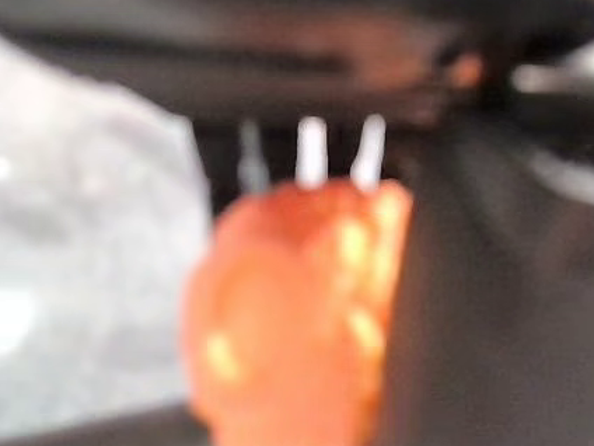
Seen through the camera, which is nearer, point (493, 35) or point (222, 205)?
point (493, 35)

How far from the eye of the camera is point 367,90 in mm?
68

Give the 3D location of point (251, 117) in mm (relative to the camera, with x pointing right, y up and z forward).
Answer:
(-9, 20, 82)

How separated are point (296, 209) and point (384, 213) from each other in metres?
0.024

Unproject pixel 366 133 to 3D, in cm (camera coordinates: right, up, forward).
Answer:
(2.0, 2.5, 12.0)

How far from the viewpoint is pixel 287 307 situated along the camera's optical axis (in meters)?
0.107

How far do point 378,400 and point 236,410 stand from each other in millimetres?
50

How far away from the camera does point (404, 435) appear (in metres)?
0.072

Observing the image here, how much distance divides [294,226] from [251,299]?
0.023 meters

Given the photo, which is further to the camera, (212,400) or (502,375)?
(212,400)

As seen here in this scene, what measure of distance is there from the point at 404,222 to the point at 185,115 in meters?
0.045

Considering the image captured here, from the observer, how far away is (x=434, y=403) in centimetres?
6.4

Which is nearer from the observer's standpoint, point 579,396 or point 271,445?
point 579,396

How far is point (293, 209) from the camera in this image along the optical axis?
117 millimetres

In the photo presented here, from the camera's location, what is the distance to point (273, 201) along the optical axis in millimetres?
122

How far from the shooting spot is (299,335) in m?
0.104

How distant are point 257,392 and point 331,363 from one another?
2.6 cm

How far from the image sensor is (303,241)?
0.108 metres

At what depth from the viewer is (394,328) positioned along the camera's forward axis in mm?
71

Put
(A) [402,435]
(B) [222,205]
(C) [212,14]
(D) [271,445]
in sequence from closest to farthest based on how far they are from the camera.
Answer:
(C) [212,14] → (A) [402,435] → (D) [271,445] → (B) [222,205]

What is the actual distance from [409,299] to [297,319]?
0.148 ft

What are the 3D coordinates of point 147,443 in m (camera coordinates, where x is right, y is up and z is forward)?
(-0.078, -0.116, 0.219)

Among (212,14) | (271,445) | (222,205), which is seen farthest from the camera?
(222,205)
